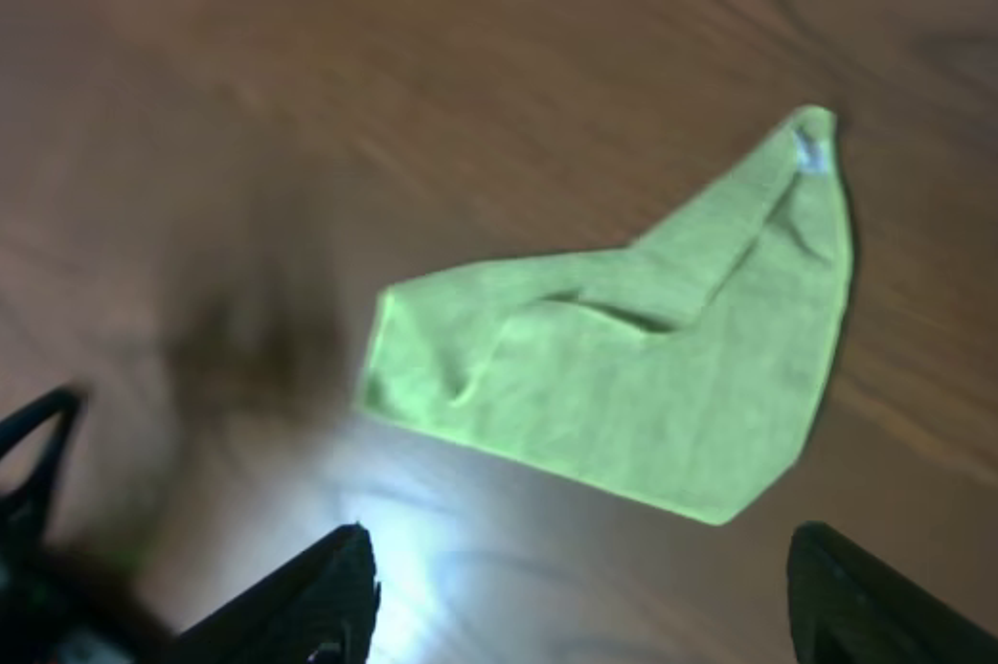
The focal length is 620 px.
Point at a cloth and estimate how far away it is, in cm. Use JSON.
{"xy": [623, 364], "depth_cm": 42.0}
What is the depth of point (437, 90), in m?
0.459
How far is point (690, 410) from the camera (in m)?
0.411
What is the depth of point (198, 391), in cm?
46.9
